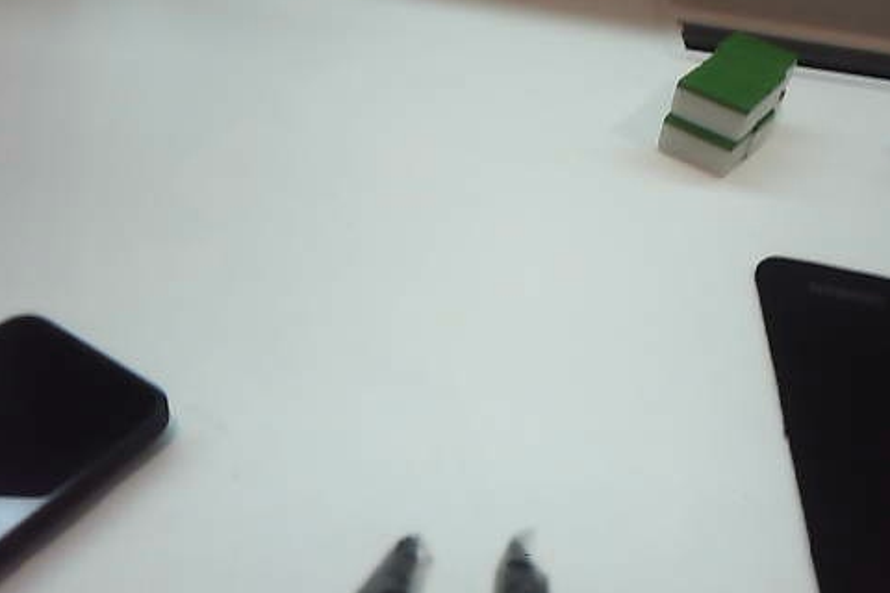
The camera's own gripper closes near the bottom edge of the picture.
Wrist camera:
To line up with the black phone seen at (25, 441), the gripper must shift left.
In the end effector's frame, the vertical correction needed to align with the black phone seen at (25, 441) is 0.101 m down.
